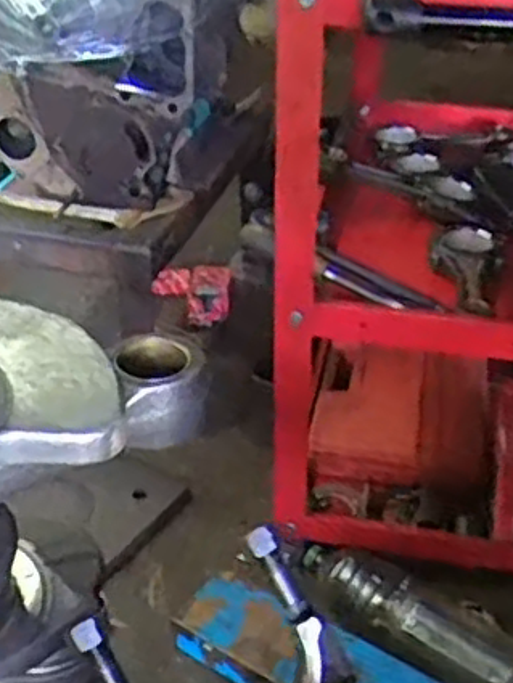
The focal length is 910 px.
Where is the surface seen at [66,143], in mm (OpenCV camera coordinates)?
(-254, -262, 1262)

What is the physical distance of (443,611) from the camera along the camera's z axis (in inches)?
39.24

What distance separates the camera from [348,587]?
3.510ft

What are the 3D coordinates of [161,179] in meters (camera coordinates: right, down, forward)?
(-0.131, -0.222, 1.297)

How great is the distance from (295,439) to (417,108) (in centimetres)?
61.6

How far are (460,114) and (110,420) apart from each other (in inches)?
46.16

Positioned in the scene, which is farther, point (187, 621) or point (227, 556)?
point (227, 556)

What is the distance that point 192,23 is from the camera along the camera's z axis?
1.13m

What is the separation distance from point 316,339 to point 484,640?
38.4 centimetres

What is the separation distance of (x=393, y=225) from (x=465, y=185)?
0.501 ft

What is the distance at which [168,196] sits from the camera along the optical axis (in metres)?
1.36

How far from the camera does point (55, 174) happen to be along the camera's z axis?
1294mm

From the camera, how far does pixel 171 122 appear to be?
1.24 m

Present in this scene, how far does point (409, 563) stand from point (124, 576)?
1.155ft

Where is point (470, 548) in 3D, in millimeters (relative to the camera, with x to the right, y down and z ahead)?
(258, 250, 1072)

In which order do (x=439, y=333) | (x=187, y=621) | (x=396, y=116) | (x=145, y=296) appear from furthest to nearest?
1. (x=396, y=116)
2. (x=145, y=296)
3. (x=187, y=621)
4. (x=439, y=333)

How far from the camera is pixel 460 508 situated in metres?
1.20

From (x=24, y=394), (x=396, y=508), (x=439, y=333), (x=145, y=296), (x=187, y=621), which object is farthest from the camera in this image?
(x=145, y=296)

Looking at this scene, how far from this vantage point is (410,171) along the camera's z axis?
4.230 feet

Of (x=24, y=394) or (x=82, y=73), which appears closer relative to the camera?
(x=24, y=394)

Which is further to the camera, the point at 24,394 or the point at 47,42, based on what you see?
the point at 47,42

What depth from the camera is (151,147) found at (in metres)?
1.26

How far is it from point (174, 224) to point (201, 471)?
35.1cm
